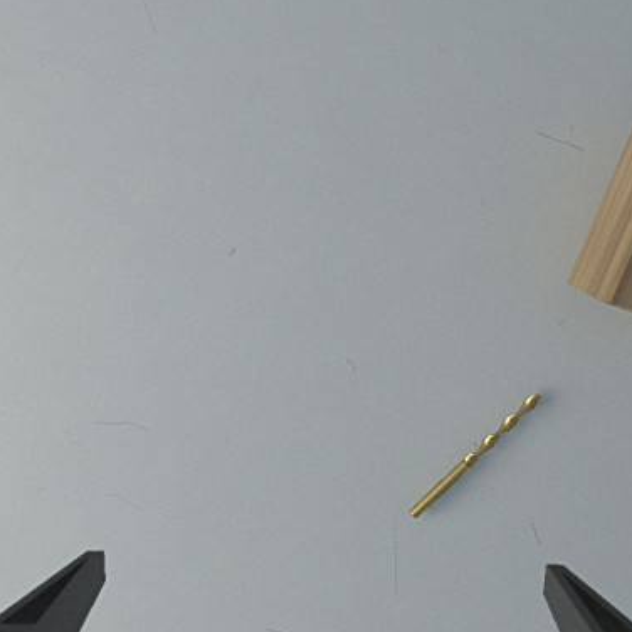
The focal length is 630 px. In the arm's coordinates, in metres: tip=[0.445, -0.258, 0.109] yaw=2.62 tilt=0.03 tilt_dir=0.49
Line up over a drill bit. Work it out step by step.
Drill bit: pixel (471, 459)
Going straight down, the gripper lands at: (335, 371)
Gap right in the picture ≈ 0.049 m
Gap up in the picture ≈ -0.029 m
Picture right, in the arm's axes = (cos(yaw), sin(yaw)) = (cos(2.62), sin(2.62)) = (-0.867, 0.498)
Picture up, in the arm's axes = (-sin(yaw), cos(yaw)) = (-0.498, -0.867)
Move = gap right * picture right + gap up * picture up = 0.049 * (-0.867, 0.498) + (-0.029) * (-0.498, -0.867) = (-0.028, 0.050) m
Target = tip + move = (0.445, -0.258) + (-0.028, 0.050) = (0.417, -0.208) m
Distance to move = sqrt((-0.028)^2 + 0.050^2) = 0.057 m
Already lined up (within 0.02 m)? 0.057 >= 0.02, so no
